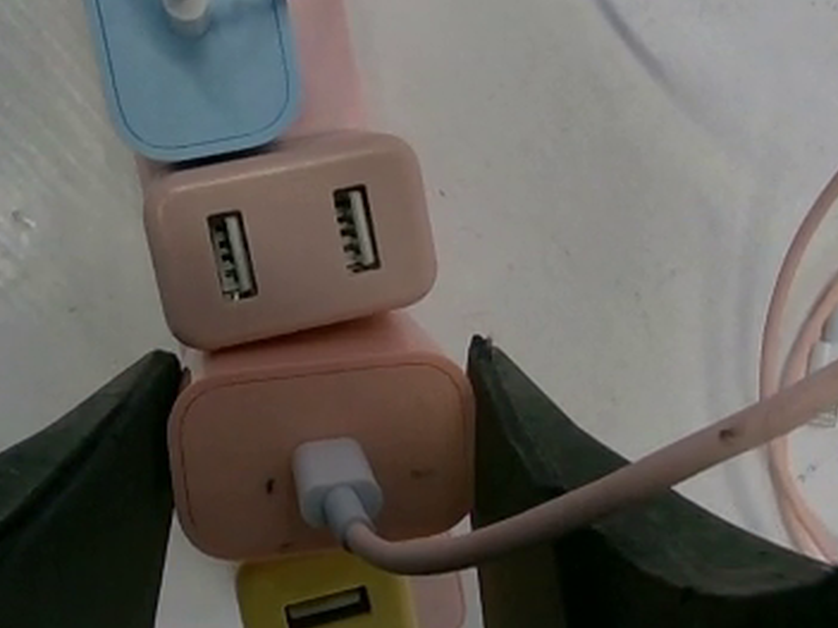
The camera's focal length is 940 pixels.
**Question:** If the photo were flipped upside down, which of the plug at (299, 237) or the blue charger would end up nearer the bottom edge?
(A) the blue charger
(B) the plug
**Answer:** (A)

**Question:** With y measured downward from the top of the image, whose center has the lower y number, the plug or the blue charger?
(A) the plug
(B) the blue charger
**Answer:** (B)

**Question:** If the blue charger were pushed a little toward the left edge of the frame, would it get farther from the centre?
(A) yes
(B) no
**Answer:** (A)

